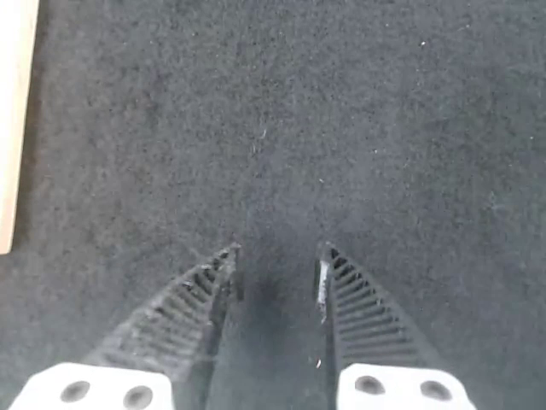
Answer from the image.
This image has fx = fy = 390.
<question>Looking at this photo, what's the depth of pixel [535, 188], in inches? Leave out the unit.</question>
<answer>6.2</answer>
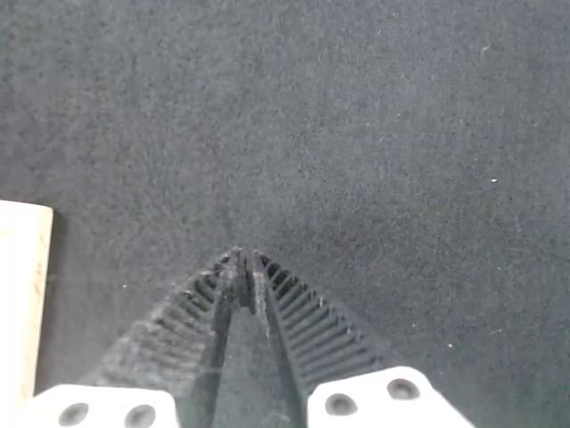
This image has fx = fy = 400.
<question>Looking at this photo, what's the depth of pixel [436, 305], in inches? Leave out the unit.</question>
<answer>5.8</answer>
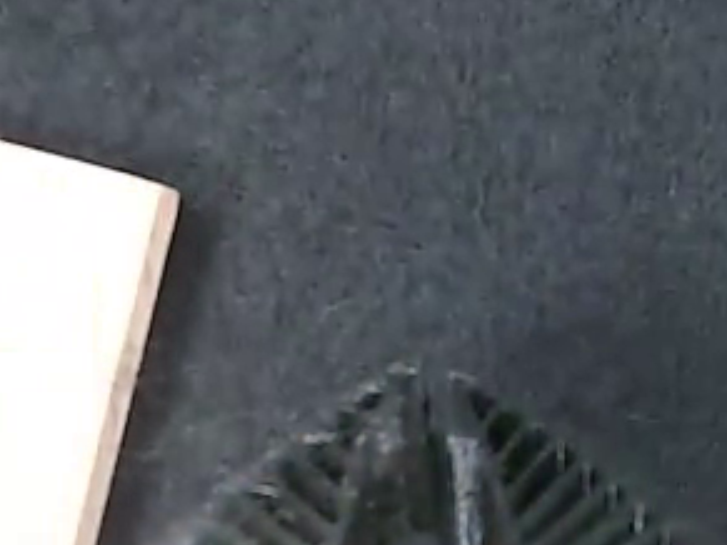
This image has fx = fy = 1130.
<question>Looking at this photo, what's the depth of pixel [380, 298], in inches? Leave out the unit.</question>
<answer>5.6</answer>
